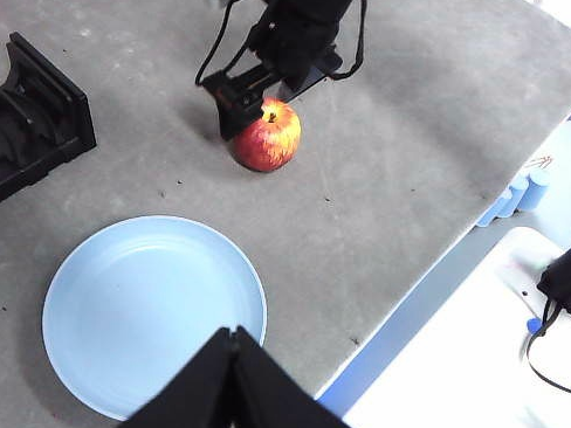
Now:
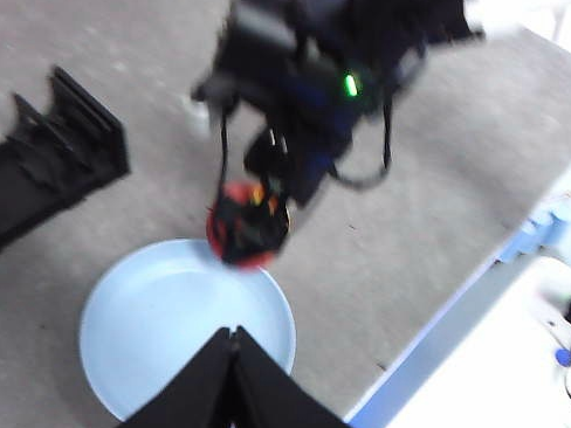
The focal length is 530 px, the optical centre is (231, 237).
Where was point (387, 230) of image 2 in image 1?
[363, 203]
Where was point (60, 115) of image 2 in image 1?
[20, 84]
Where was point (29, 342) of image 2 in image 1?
out of view
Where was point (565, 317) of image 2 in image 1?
[538, 286]
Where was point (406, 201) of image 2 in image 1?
[383, 172]
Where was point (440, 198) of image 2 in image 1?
[417, 168]
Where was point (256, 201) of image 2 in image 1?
moved
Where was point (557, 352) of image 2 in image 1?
[529, 321]
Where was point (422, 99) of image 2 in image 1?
[402, 66]
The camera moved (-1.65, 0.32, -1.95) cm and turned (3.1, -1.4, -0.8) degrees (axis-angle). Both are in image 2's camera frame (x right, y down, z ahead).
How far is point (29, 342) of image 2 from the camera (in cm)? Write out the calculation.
In image 1: out of view, so can't triangulate
Estimated depth ≈ 50.3 cm
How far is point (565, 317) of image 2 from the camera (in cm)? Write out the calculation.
In image 1: (538, 286)
Lens distortion: small
Without the rotation = (538, 286) rotated by (-3.1, 1.4, 0.8) degrees = (557, 321)
Disparity in x = 557 - 565 = -8 px, too small to triangulate
Estimated depth ≈ 55.7 cm
